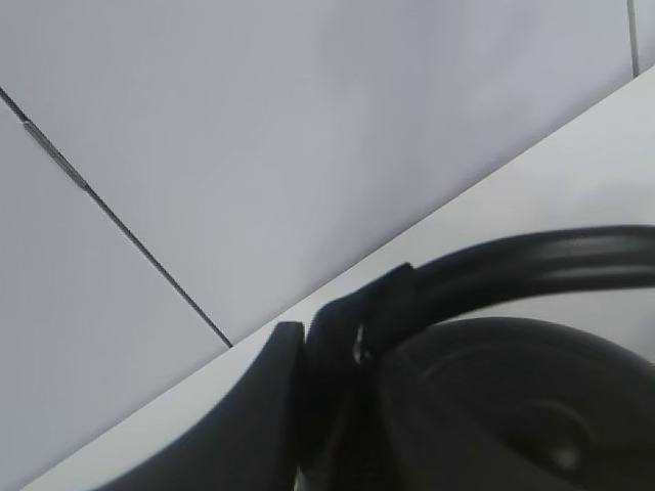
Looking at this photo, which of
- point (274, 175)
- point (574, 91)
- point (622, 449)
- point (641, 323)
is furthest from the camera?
point (574, 91)

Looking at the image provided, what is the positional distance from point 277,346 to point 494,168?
0.36 metres

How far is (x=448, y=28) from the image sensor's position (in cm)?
34.1

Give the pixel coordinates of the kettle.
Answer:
[512,410]

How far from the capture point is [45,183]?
278mm

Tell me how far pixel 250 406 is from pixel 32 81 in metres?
0.24

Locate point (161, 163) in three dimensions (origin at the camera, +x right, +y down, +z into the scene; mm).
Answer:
(-97, -36, 299)

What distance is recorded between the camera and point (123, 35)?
0.26 m

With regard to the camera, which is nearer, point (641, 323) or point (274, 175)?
point (641, 323)

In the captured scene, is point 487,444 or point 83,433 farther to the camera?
point 83,433

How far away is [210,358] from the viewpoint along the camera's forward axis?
384 millimetres

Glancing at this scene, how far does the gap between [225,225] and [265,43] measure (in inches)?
4.65

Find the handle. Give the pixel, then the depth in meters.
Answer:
(532,268), 0.088 meters

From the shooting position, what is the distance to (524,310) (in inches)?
11.72

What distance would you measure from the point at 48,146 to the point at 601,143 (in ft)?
1.22

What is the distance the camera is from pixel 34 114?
0.851ft

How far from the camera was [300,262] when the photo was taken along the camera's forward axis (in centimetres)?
37.7

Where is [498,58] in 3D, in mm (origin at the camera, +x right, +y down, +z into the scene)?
(126, -120, 370)

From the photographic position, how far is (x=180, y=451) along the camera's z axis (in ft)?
0.22
